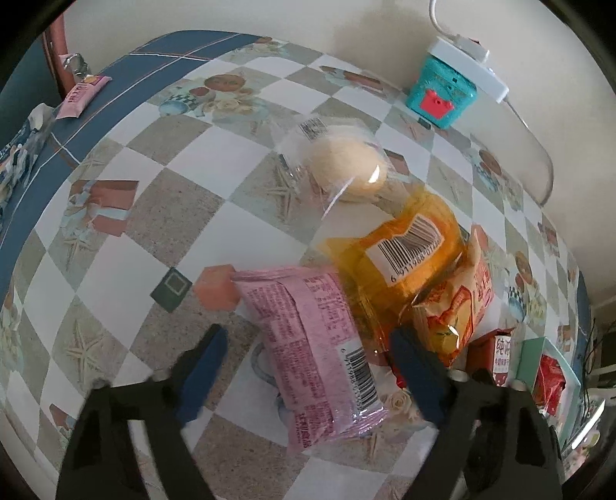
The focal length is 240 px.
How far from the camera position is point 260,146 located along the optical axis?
0.590 ft

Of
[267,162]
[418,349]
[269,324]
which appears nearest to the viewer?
[418,349]

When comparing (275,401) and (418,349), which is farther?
(275,401)

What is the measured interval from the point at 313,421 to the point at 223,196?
15.3 centimetres

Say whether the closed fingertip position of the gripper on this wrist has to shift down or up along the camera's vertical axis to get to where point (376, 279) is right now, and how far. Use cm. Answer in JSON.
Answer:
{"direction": "up", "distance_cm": 2.6}

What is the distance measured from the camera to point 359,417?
0.327ft

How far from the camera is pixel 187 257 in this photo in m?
0.140

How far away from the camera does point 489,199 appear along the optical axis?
0.230 metres

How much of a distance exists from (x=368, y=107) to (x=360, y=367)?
0.901ft

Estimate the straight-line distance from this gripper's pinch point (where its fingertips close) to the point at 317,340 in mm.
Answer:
29

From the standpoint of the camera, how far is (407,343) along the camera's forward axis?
0.292 feet

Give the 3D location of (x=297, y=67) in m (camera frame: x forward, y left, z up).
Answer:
(0.242, 0.013, 0.272)

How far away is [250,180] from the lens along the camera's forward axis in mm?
167

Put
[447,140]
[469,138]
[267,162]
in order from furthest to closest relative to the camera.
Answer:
[469,138]
[447,140]
[267,162]

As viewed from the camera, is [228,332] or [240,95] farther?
[240,95]

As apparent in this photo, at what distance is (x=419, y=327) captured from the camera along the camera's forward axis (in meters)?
0.125

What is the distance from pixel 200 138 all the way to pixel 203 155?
2.4 cm

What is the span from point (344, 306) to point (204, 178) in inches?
5.37

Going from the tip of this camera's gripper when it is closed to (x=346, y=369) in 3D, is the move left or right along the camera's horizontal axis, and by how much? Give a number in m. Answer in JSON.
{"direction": "right", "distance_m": 0.019}

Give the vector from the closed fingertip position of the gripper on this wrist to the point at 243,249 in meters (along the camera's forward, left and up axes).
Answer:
(0.019, 0.041, 0.044)

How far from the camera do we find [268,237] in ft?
0.510

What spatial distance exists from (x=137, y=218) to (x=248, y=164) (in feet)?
0.317

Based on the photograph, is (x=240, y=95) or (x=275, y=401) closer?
(x=275, y=401)

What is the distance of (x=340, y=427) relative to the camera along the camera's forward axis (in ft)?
0.304

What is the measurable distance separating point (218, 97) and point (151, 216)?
0.505 feet

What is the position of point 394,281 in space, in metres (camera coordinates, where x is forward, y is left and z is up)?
(0.122, -0.047, -0.010)

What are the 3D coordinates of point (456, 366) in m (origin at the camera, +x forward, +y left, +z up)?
(0.152, -0.122, -0.084)
